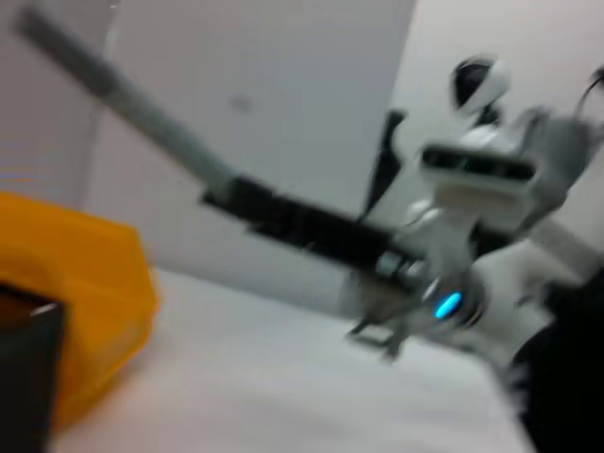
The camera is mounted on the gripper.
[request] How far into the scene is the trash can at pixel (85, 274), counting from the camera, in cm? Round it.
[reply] 50 centimeters
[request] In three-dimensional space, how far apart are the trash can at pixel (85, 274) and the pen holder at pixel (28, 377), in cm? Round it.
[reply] 21 centimeters
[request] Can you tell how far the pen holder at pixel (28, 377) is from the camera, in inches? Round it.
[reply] 12 inches
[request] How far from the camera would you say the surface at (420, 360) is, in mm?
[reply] 701 millimeters
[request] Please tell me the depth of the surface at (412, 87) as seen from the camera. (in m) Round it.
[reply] 2.47 meters
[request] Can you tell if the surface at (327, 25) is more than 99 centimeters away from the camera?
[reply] no
